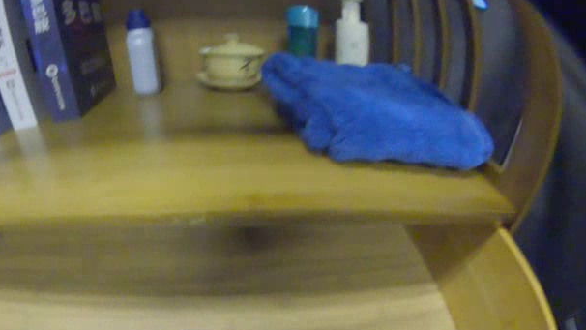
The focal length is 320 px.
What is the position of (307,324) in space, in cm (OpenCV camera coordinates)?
(1.9, 14.1, 22.3)

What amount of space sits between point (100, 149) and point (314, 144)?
0.167 metres

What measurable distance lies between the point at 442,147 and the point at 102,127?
302mm

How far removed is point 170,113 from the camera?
0.999 feet

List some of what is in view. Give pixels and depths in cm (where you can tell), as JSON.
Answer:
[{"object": "blue cap", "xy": [139, 19], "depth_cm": 31.5}, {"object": "teal-capped bottle", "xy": [303, 29], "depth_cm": 36.4}, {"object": "saucer", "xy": [228, 85], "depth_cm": 36.6}, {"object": "pump bottle", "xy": [350, 28]}, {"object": "blue towel", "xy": [373, 112], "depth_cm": 22.2}, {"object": "countertop", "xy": [175, 178], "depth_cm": 18.9}]

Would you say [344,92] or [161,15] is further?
[161,15]

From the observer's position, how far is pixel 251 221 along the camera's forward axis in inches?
6.81

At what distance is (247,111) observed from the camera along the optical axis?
0.319 meters

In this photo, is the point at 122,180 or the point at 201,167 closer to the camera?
the point at 122,180

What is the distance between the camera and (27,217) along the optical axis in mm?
137

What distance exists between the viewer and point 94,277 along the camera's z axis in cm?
22.5

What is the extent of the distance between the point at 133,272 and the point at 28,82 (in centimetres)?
27.3

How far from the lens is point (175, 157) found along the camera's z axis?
21.6cm

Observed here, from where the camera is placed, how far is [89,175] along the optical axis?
18.4cm

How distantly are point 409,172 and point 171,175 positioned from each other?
17.7 centimetres

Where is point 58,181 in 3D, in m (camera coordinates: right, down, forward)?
(-0.158, 0.004, 0.175)

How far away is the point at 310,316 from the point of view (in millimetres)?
231

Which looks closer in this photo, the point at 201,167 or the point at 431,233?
the point at 201,167
